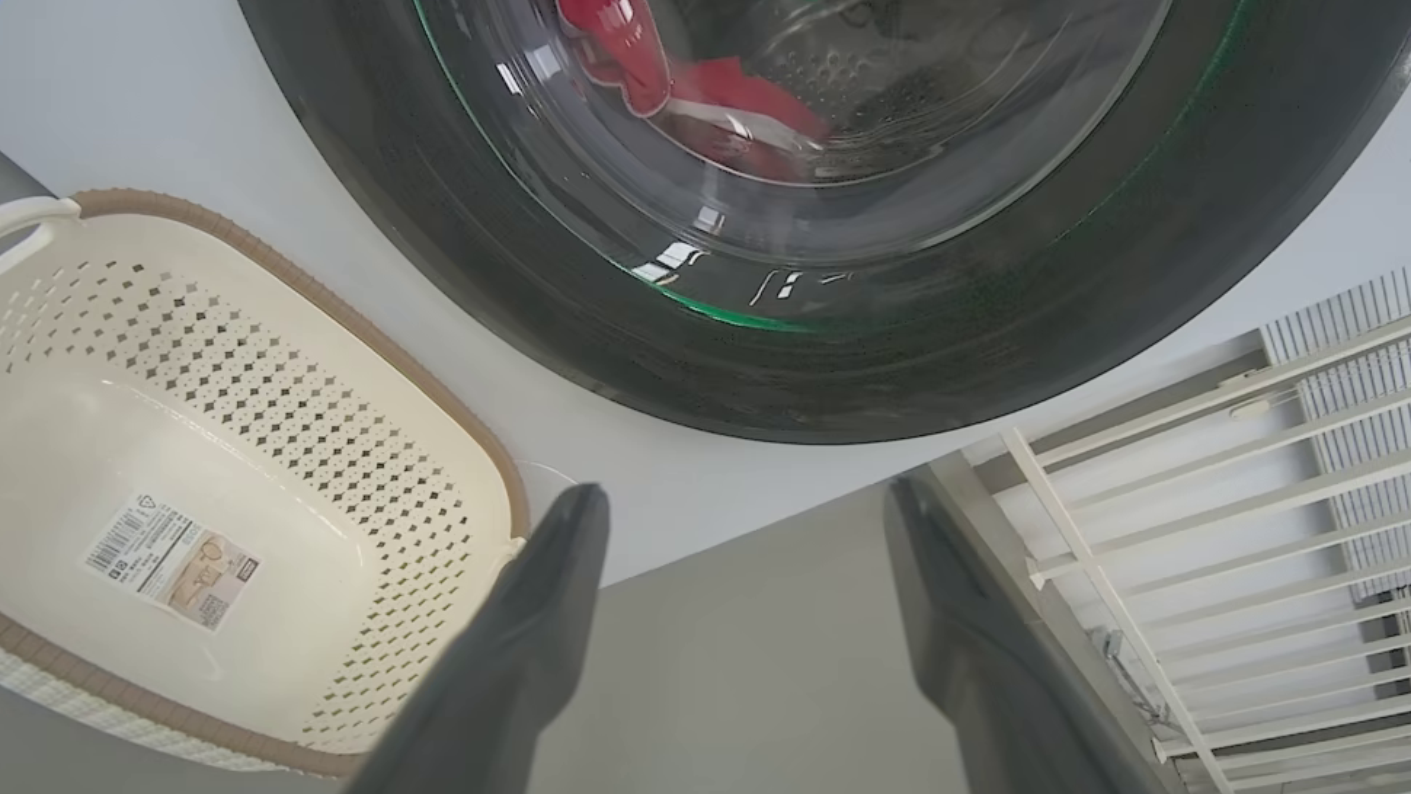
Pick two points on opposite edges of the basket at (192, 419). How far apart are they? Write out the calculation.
Actual size ≈ 23.9 cm
Opposite edges: (4, 685), (299, 270)
Size in pixels = √((299 - 4)² + (685 - 270)²) = 509 px
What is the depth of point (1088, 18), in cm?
32.3
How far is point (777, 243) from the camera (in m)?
0.402
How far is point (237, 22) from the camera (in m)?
0.341
